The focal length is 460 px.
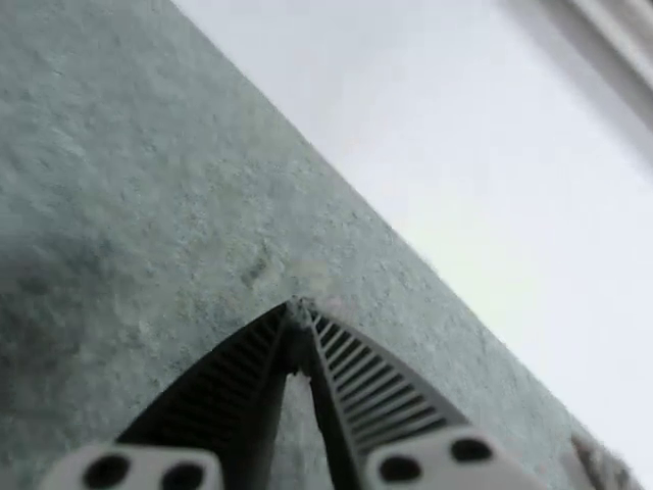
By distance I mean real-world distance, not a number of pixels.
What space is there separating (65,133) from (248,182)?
0.129m

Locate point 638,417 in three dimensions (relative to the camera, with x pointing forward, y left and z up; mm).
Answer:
(462, -314, -173)

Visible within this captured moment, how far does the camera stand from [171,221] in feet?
0.916

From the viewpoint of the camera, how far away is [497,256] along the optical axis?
1.480 ft

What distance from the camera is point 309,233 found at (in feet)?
1.217

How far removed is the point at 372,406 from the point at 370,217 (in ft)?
1.229

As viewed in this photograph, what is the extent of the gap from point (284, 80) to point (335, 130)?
7.0 cm

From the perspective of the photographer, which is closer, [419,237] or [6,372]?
[6,372]

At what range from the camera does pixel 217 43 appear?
467 mm

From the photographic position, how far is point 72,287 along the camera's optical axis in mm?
213

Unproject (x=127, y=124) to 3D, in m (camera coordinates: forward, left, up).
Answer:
(0.307, 0.132, 0.080)

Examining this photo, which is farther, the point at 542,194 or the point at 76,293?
the point at 542,194

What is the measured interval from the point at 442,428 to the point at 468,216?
38.7cm

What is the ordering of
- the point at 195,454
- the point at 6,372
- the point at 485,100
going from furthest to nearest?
the point at 485,100, the point at 6,372, the point at 195,454

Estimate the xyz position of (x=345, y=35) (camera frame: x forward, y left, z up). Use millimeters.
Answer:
(423, -18, 192)

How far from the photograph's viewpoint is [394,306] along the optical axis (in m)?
0.387

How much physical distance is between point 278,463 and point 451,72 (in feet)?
1.115

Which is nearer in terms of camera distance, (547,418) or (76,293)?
(76,293)

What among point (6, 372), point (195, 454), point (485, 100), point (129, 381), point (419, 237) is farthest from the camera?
point (419, 237)

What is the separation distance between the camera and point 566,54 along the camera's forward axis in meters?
0.369

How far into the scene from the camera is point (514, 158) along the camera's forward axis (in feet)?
1.349

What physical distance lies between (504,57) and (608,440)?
402 mm

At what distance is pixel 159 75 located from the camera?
368mm
